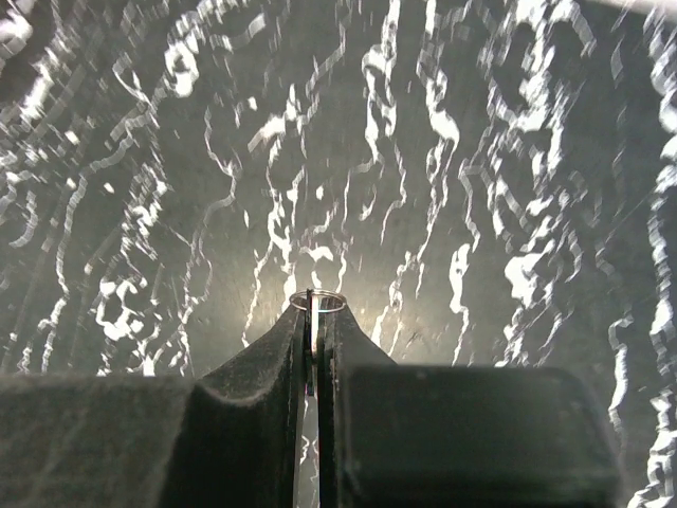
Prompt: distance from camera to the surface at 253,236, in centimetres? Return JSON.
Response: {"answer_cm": 30.8}

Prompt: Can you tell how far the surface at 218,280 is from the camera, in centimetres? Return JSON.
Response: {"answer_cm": 29.9}

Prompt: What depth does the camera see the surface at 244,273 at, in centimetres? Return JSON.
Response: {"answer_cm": 30.2}

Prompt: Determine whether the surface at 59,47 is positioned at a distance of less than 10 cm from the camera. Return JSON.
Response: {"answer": false}

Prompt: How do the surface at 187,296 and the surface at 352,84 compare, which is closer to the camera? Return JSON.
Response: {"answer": "surface at 187,296"}

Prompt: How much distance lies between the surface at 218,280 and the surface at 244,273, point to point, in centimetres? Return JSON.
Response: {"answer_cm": 1.9}

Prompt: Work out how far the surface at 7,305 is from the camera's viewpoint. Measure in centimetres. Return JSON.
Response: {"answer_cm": 27.8}

